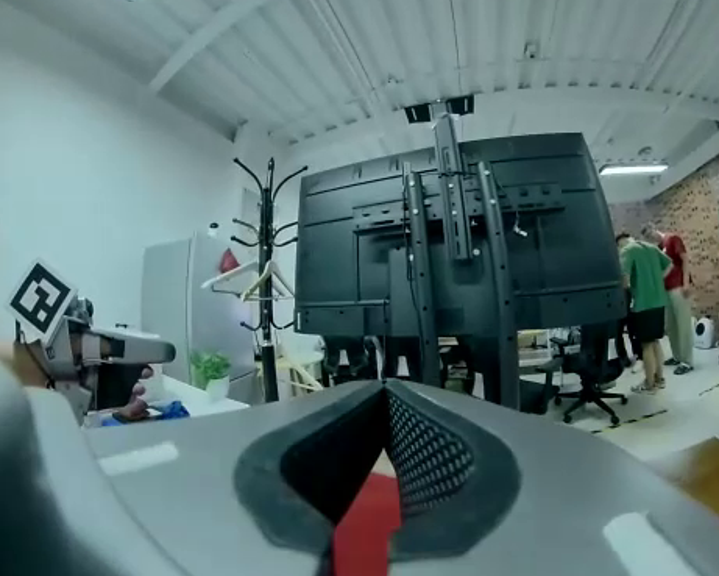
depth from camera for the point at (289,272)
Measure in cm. around 244.6 cm
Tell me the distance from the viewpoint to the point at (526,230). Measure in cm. around 61.2 cm
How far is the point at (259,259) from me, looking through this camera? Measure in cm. around 90.1 cm
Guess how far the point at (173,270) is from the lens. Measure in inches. around 46.3 in
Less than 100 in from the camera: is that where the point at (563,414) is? yep
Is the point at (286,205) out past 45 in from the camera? yep
